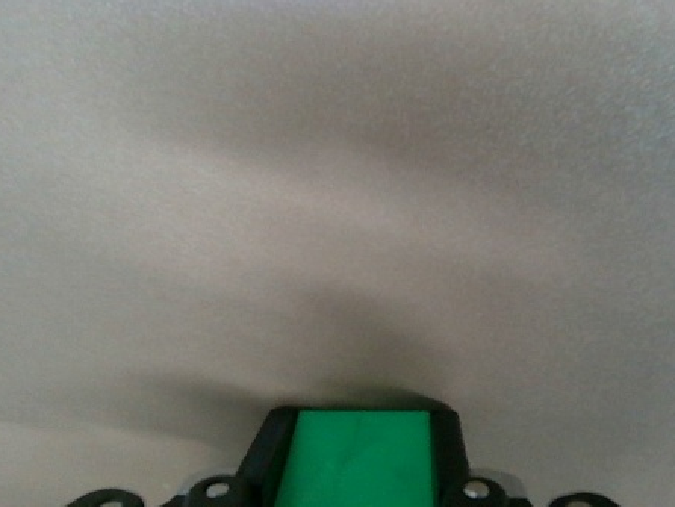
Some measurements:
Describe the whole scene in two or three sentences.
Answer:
A plain, greyish-beige surface with soft shadows and lighter bands fills nearly all of the view. At the bottom edge is a green panel framed in black, with black parts and round fasteners or holes on either side, which looks like part of the gripper. No separate objects can be seen on the surface.
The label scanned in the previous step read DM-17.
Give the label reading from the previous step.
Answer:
DM-17
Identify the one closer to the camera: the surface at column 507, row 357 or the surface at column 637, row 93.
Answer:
Pretty sure it's the surface at column 637, row 93.
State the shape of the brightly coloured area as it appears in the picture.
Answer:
Roughly a trapezoid, narrower at the top
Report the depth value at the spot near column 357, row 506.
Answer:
12.7 cm, roughly.
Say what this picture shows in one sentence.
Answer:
A plain greyish-beige surface fills most of the view, with a green panel in a black frame, probably part of the gripper, at the bottom edge.
